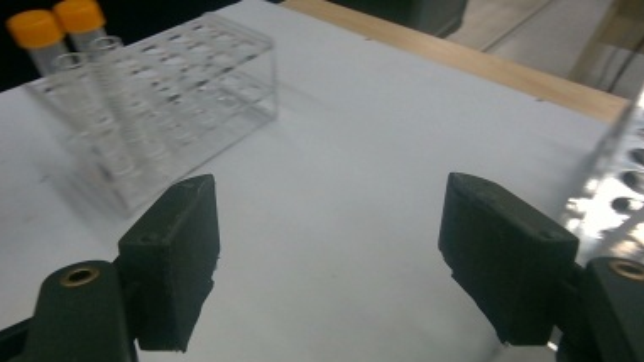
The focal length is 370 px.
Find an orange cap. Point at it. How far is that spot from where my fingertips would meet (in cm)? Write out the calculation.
Where the fingertips would meet: at (332, 231), depth ≈ 11.2 cm
Orange cap: at (34, 27), depth ≈ 18.2 cm
Ahead = object depth − fingertip depth = 18.2 − 11.2 = 7.0 cm
Right of the fingertips ≈ -14.4 cm
Down from the fingertips ≈ -9.7 cm
Distance = √(ahead² + right² + down²) = √(7.0² + (-14.4)² + (-9.7)²) = 18.7 cm
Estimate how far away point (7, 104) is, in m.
0.345
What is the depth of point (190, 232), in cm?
8.2
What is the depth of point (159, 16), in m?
0.586
